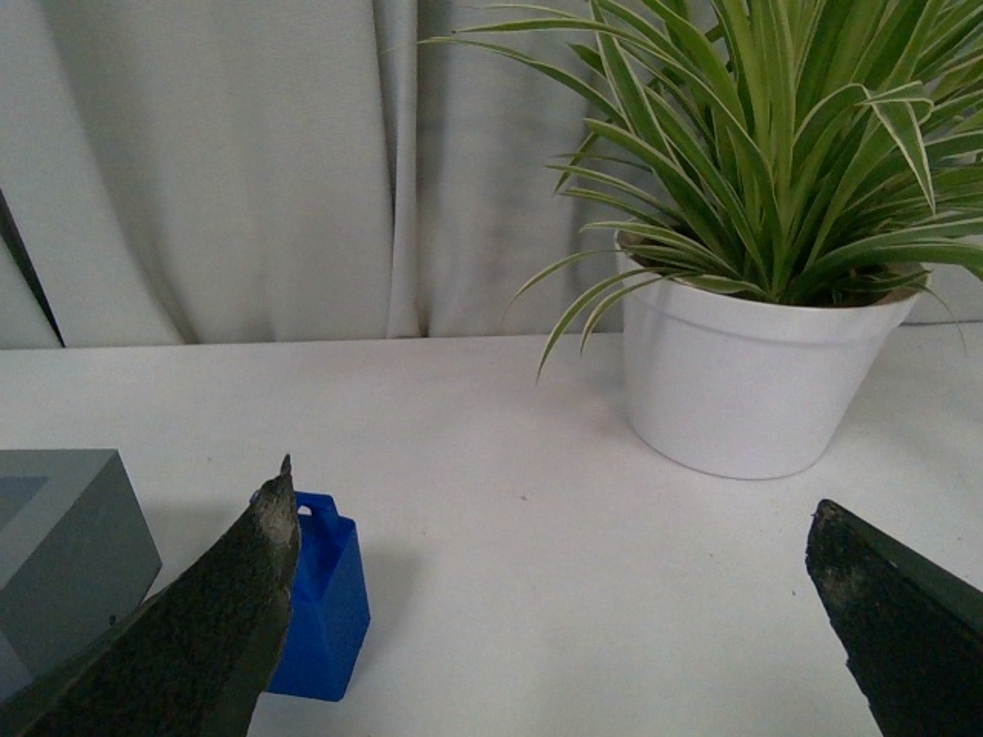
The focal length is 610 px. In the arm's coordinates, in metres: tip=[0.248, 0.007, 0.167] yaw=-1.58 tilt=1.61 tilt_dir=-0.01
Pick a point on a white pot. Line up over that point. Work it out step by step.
White pot: pixel (753, 376)
Spot straight below the gripper: below the image
Gap right in the image: about 0.139 m
Gap up in the image: about 0.227 m
Image right, in the arm's axes = (cos(yaw), sin(yaw)) = (cos(-1.58), sin(-1.58)) = (-0.009, -1.000)
Image up, in the arm's axes = (-sin(yaw), cos(yaw)) = (1.000, -0.009)
Move = gap right * image right + gap up * image up = 0.139 * (-0.009, -1.000) + 0.227 * (1.000, -0.009) = (0.226, -0.141) m
New position = tip + move = (0.248, 0.007) + (0.226, -0.141) = (0.474, -0.134) m
Distance to move = sqrt(0.226^2 + (-0.141)^2) = 0.266 m
Lined up before moving (within 0.02 m)? 0.266 >= 0.02, so no
